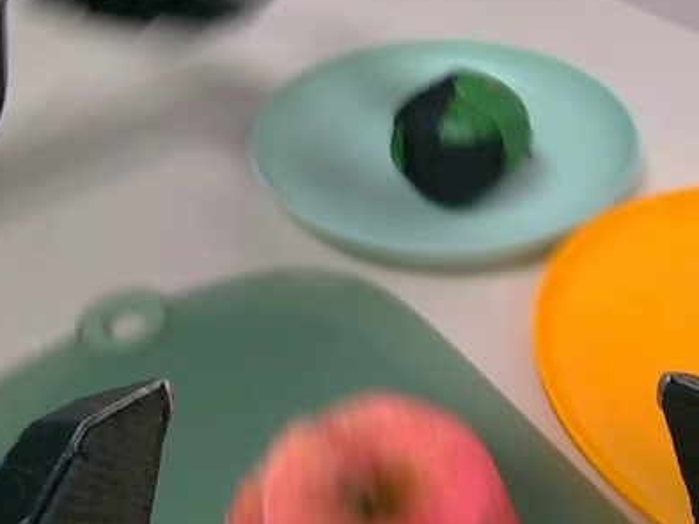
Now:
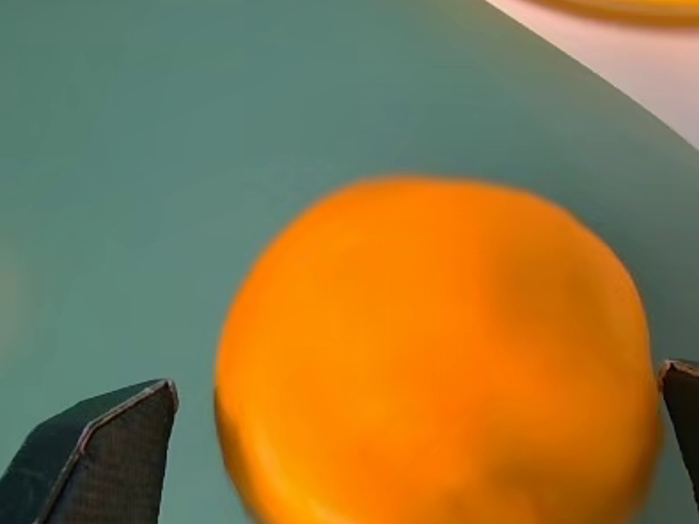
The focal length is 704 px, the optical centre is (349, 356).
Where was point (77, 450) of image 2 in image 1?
on the gripper
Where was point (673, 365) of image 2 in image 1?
on the gripper
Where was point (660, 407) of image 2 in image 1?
on the gripper
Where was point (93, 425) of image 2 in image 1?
on the gripper
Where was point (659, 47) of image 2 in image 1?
out of view
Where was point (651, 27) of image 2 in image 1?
out of view
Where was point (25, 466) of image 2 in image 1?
on the gripper
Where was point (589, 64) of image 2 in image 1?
out of view
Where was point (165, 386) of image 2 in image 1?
on the gripper
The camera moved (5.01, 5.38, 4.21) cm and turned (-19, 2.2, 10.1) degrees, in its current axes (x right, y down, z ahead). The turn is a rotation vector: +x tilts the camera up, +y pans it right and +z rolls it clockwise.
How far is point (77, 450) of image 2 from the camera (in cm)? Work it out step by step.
Same point in image 1: it moves with the camera, so can't triangulate
Estimated depth ≈ 7.1 cm
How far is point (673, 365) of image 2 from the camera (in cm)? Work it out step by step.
Same point in image 1: it moves with the camera, so can't triangulate
Estimated depth ≈ 9.3 cm
